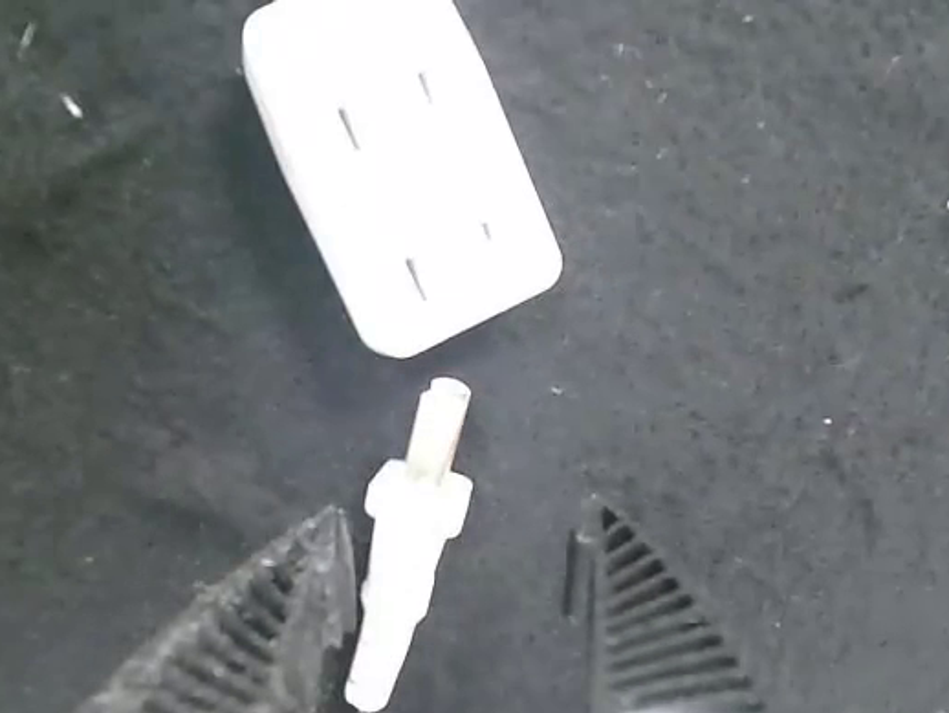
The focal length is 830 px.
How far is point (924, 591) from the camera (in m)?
0.165
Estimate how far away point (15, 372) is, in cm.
12.2
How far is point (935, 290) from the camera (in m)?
0.156
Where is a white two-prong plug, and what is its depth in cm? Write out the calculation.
Location: (383, 118)
Edge pixels: (295, 198), (503, 111)
Size in the image = √((503 − 295)² + (198 − 111)²) = 225 px
Real size ≈ 3.1 cm
Distance from the camera = focal length × real size / size in the image = 830 × 3.1 / 225 = 11.4 cm
